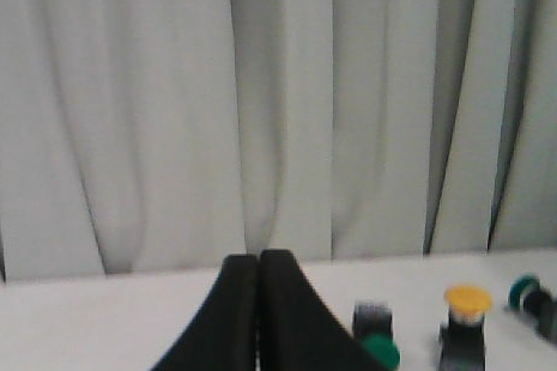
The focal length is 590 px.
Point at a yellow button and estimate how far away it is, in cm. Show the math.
Pixel: (468, 300)
Edges: (447, 300), (491, 300)
Size in the image = 491 − 447 = 44 px
Actual size ≈ 3.6 cm
Distance from the camera = focal length × actual size ÷ size in the image = 590 × 3.6 ÷ 44 = 48.3 cm
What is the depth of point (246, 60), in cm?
63.2
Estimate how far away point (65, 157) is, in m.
0.64
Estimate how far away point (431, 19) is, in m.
0.63
